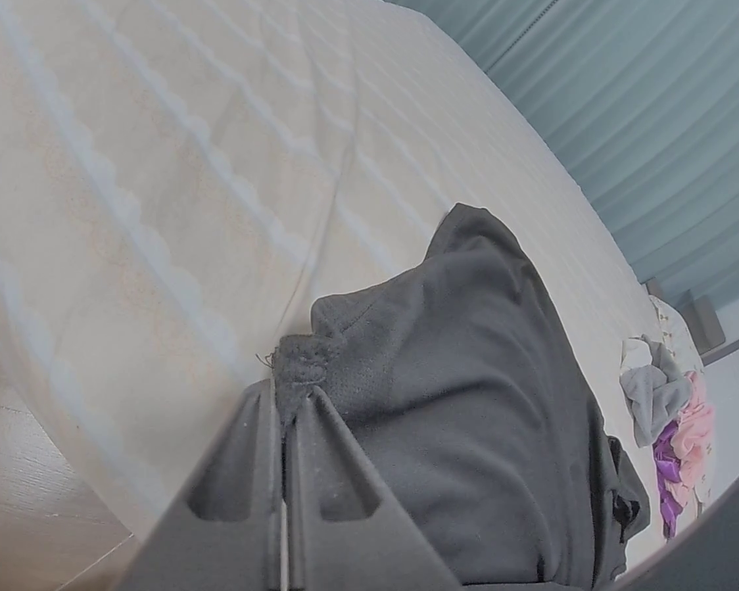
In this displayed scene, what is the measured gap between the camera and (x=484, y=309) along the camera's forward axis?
29.6cm

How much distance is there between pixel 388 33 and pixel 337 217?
601mm

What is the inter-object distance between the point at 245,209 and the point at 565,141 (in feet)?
5.409

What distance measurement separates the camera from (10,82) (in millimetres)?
107

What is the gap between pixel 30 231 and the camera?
11.4 cm

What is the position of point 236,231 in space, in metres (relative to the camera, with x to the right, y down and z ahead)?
(-0.080, -0.038, 0.194)

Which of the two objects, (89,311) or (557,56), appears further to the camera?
(557,56)

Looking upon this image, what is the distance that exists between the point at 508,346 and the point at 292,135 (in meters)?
0.256

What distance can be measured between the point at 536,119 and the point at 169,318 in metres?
1.693

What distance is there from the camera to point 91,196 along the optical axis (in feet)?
0.452

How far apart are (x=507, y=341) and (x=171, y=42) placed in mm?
392

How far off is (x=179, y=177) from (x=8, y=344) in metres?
0.140

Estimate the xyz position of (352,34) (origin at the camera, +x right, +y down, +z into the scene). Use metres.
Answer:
(-0.009, -0.421, 0.458)

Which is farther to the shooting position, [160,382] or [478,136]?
[478,136]

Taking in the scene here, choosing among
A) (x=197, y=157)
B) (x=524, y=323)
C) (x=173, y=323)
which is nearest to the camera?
(x=173, y=323)

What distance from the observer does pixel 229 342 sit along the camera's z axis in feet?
0.563

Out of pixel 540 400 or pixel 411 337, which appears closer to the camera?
pixel 411 337

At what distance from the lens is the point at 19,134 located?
0.111m

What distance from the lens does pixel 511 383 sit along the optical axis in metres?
0.271

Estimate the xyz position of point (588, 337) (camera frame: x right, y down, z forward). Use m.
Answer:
(0.354, 0.080, 0.534)

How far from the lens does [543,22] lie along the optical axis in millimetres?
1110

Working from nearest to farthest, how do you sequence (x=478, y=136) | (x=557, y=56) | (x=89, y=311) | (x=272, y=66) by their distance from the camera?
(x=89, y=311) → (x=272, y=66) → (x=478, y=136) → (x=557, y=56)

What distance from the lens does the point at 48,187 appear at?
12.2 centimetres
